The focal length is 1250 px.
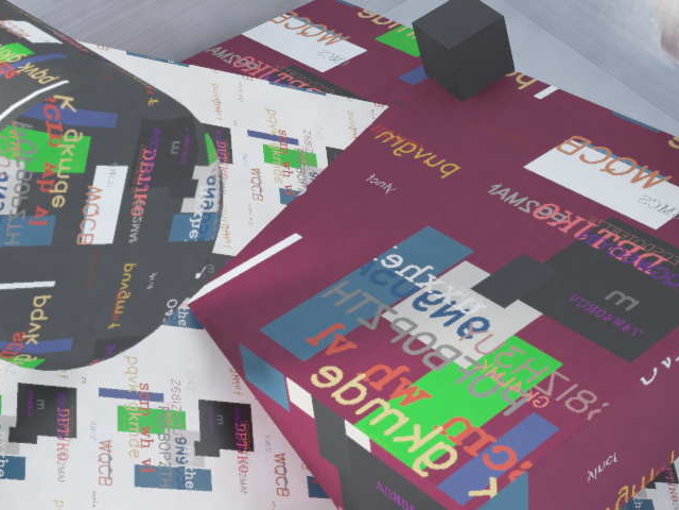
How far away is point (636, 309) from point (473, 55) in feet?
0.50

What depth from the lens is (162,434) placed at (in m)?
0.40

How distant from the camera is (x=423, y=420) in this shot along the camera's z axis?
0.37m

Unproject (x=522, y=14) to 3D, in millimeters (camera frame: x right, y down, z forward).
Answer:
(101, -133, 686)

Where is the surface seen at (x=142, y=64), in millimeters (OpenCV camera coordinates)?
(-76, -73, 481)

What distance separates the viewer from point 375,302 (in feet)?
1.38

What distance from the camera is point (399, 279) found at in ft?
1.41

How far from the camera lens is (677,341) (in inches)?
15.37

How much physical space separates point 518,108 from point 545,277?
114 millimetres

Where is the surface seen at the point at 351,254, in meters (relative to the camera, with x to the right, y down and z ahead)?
(0.004, 0.000, 0.445)

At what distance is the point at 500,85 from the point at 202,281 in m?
0.17

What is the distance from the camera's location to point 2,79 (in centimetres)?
29.7

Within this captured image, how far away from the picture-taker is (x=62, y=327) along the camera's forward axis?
30.7 centimetres

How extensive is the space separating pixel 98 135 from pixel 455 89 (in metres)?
0.26

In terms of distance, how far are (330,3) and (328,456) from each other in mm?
284

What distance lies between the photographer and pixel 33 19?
0.34 metres

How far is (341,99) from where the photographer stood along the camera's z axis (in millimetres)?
517

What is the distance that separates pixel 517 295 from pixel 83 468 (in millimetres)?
151

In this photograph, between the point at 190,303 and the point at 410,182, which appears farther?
the point at 410,182
